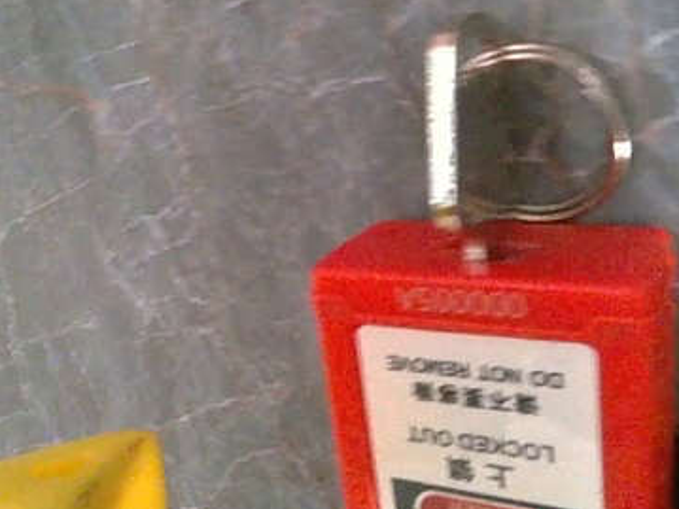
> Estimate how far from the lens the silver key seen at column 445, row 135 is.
78 mm
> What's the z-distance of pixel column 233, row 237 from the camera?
118 mm
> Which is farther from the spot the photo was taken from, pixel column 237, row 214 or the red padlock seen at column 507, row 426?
Pixel column 237, row 214
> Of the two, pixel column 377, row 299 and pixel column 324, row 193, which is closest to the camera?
Pixel column 377, row 299
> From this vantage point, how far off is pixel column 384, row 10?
94 mm
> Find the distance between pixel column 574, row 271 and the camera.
75 mm
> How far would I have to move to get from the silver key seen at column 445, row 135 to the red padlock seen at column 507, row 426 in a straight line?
32 mm
